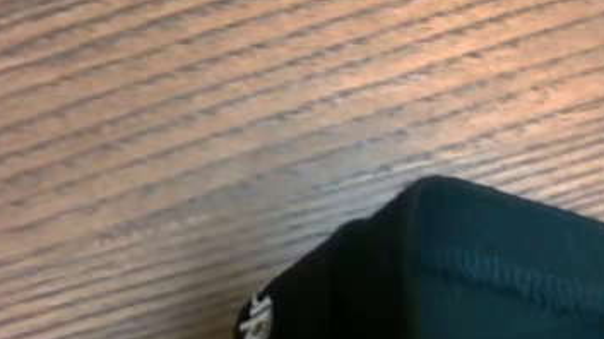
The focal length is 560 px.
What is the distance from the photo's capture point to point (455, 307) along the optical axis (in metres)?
0.122

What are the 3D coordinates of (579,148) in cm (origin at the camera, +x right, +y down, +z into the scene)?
(7.2, -0.6, 13.7)

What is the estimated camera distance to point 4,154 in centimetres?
14.4

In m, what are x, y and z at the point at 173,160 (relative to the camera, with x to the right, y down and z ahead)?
(-0.031, -0.002, 0.141)

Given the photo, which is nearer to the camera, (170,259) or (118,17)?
(170,259)

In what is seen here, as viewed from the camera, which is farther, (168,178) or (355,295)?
(168,178)

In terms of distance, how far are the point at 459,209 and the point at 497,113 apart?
31 millimetres

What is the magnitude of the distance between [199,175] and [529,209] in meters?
0.080

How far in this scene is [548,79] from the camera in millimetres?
144

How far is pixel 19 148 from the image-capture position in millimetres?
144

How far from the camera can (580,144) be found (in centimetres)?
13.7

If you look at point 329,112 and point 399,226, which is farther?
point 329,112

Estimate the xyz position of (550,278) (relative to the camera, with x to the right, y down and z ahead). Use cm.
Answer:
(5.7, 2.5, 12.2)

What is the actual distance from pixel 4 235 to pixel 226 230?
0.168 ft

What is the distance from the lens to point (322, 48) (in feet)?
0.491

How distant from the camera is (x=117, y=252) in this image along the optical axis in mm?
135

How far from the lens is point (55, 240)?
0.447 feet

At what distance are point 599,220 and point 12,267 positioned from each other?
0.141 metres

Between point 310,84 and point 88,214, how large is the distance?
0.063 meters

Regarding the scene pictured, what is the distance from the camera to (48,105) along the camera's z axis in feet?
0.485
